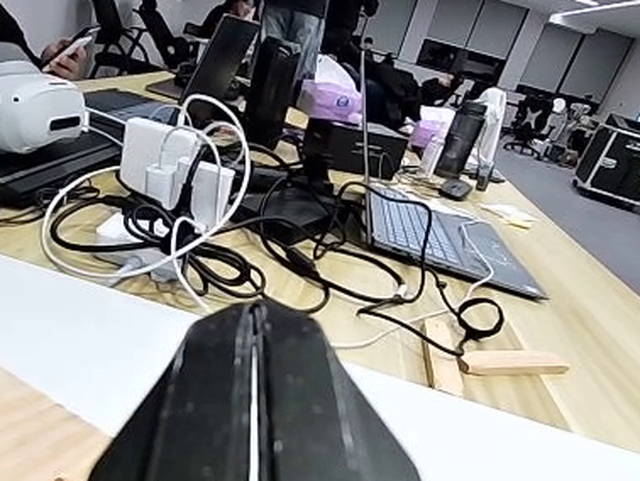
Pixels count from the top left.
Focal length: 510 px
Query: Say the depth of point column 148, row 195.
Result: Around 0.528 metres.
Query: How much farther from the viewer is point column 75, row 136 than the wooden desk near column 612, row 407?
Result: About 0.095 metres further away.
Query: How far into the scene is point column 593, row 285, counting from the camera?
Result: It's roughly 0.880 metres from the lens.
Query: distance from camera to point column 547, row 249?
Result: Point column 547, row 249 sits about 1.010 metres away.
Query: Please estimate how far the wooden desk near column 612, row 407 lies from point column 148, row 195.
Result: Best guess: 0.500 metres.
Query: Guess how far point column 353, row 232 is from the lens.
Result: Roughly 0.753 metres.
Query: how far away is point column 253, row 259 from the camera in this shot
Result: Estimated at 0.563 metres.
